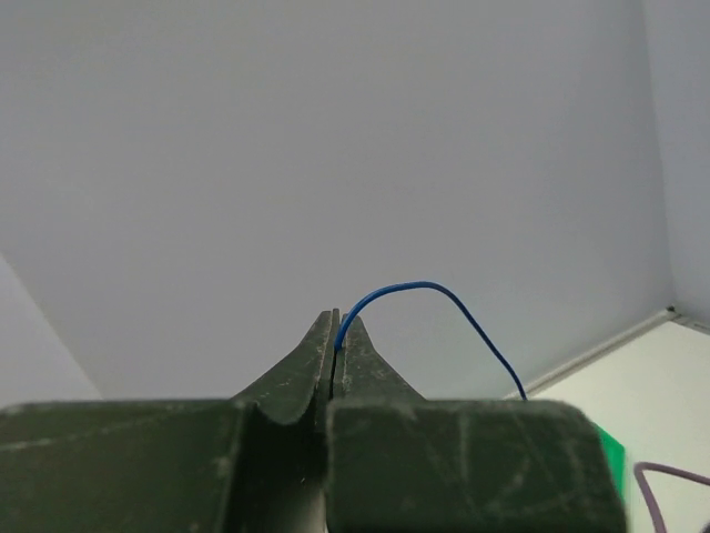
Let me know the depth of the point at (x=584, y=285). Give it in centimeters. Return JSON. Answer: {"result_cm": 95.4}
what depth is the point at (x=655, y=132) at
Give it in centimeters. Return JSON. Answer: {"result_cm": 89.4}
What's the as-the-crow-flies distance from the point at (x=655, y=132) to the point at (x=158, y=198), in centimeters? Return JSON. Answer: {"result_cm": 96.6}
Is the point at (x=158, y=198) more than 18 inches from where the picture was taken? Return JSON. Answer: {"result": true}
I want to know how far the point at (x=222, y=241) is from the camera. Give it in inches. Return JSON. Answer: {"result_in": 27.1}
